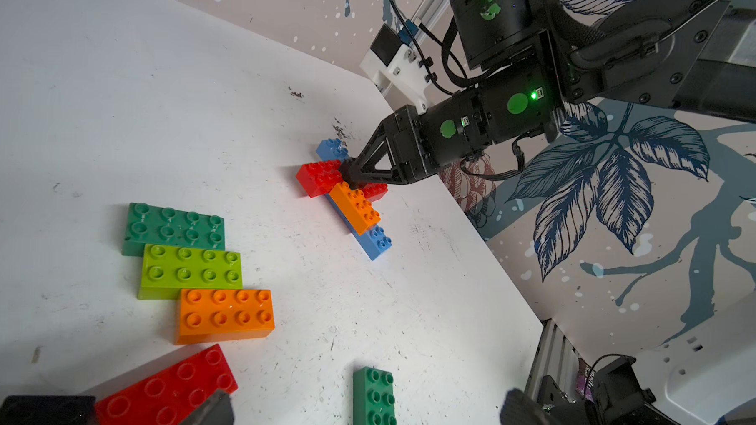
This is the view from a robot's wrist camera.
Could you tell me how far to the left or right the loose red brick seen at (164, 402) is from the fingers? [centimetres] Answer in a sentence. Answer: Centering the tool tip on the loose red brick seen at (164, 402) calls for a sideways translation of 11.4 centimetres to the left.
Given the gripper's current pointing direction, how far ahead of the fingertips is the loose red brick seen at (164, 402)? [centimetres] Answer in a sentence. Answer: Looking down the gripper's axis, the fingertips are behind the loose red brick seen at (164, 402) by 4.1 centimetres.
